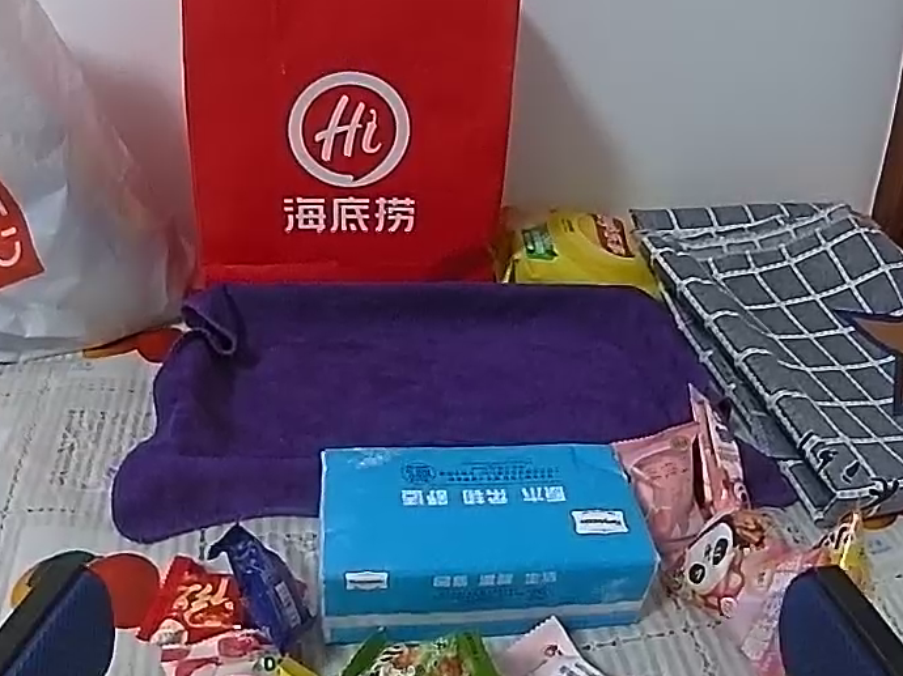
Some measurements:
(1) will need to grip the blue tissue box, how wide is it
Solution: 9.3 cm
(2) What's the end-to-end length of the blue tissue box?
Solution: 15.2 cm
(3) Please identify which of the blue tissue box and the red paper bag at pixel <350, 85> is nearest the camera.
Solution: the blue tissue box
